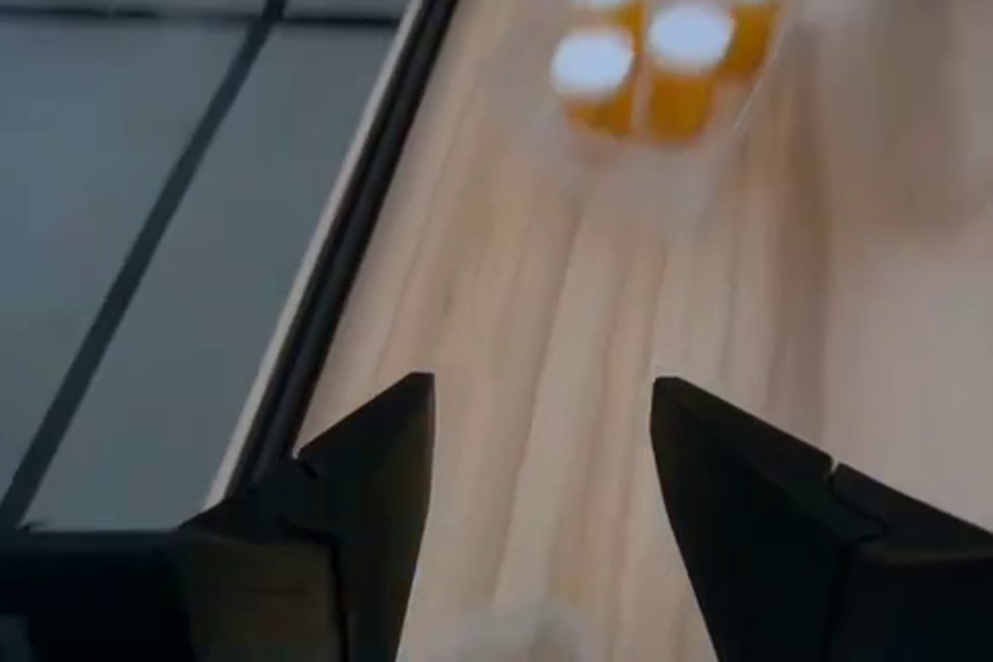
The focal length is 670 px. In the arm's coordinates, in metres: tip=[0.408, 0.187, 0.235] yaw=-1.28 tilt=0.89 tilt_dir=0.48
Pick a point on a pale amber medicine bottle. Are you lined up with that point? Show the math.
Pale amber medicine bottle: at (689, 36)
Where the gripper would land if it went straight down: (638, 586)
Error right in the picture ≈ 0.060 m
Error up in the picture ≈ 0.267 m
Picture right, in the arm's axes = (cos(yaw), sin(yaw)) = (cos(-1.28), sin(-1.28)) = (0.287, -0.958)
Picture up, in the arm's axes = (-sin(yaw), cos(yaw)) = (0.958, 0.287)
Move = error right · picture right + error up · picture up = 0.060 · (0.287, -0.958) + 0.267 · (0.958, 0.287) = (0.273, 0.019) m
Target = tip + move = (0.408, 0.187) + (0.273, 0.019) = (0.681, 0.206) m
Distance to move = √(0.273² + 0.019²) = 0.274 m
Lined up (within 0.02 m)? 0.274 ≥ 0.02, so no
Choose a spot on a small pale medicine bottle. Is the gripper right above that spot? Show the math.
Small pale medicine bottle: at (594, 62)
Where the gripper would land if it went straight down: (638, 586)
Error right in the picture ≈ 0.008 m (measured in the arm's xy plane; from this camera angle, the point appears left of the landing spot)
Error up in the picture ≈ 0.258 m
Picture right, in the arm's axes = (cos(yaw), sin(yaw)) = (cos(-1.28), sin(-1.28)) = (0.287, -0.958)
Picture up, in the arm's axes = (-sin(yaw), cos(yaw)) = (0.958, 0.287)
Move = error right · picture right + error up · picture up = 0.008 · (0.287, -0.958) + 0.258 · (0.958, 0.287) = (0.249, 0.066) m
Target = tip + move = (0.408, 0.187) + (0.249, 0.066) = (0.657, 0.253) m
Distance to move = √(0.249² + 0.066²) = 0.258 m
Lined up (within 0.02 m)? 0.258 ≥ 0.02, so no
